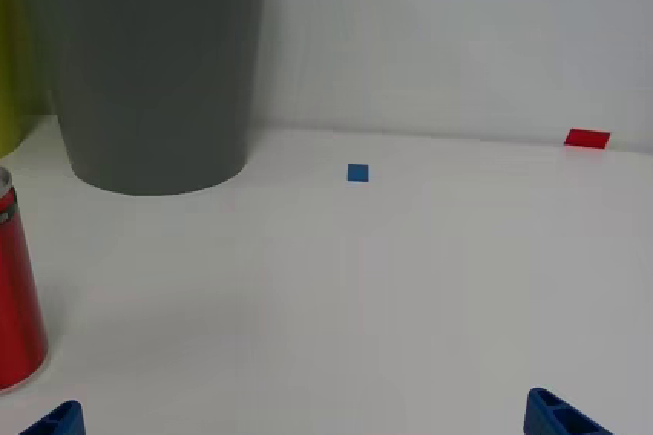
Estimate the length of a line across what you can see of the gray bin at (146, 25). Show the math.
True size ≈ 16.6 cm
Opposite edges: (33, 26), (256, 41)
Size in the image = √((256 − 33)² + (41 − 26)²) = 224 px
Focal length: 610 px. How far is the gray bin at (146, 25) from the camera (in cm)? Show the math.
Distance = focal length × true size ÷ size in the image = 610 × 16.6 ÷ 224 = 45.2 cm
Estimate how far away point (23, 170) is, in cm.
52.2
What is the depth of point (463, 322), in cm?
36.8
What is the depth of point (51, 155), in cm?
55.1
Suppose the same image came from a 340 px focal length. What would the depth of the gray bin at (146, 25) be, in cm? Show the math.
Distance = focal length × true size ÷ size in the image = 340 × 16.6 ÷ 224 = 25.2 cm
